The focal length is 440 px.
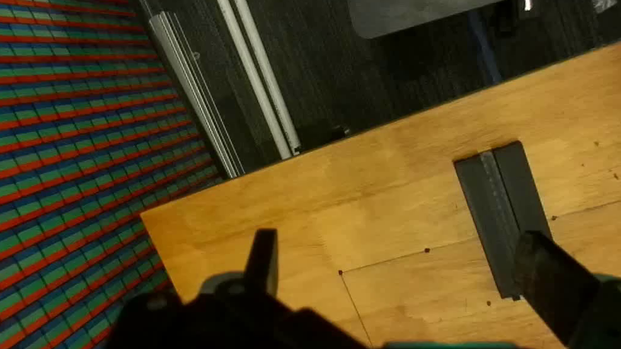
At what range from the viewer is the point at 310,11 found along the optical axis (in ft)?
4.23

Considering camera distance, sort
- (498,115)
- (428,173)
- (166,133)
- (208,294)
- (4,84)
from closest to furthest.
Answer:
(208,294) → (498,115) → (428,173) → (4,84) → (166,133)

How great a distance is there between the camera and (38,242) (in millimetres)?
761

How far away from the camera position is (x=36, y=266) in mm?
743

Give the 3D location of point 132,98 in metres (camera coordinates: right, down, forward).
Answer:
(-0.459, -0.196, 1.153)

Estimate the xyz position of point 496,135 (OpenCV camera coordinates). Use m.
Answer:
(0.182, -0.038, 0.434)

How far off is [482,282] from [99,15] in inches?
44.74

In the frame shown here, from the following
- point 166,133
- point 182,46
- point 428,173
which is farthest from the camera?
point 182,46

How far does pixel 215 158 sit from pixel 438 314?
3.386 ft

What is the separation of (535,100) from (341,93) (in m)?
0.93

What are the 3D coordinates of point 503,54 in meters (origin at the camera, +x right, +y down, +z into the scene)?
(0.509, -0.317, 1.171)

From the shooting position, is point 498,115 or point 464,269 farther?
point 464,269

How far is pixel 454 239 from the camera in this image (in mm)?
470

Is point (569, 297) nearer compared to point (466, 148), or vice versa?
point (569, 297)

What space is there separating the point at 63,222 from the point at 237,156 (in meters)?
0.69

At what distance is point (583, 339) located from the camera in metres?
0.09

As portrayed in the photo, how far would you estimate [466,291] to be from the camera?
0.48 m

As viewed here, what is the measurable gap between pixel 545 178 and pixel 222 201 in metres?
0.35

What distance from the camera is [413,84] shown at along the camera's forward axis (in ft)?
4.12

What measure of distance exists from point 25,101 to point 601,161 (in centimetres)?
92.7

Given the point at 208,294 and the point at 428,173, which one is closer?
the point at 208,294

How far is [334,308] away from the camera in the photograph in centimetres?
53.0

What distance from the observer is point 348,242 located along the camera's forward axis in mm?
503
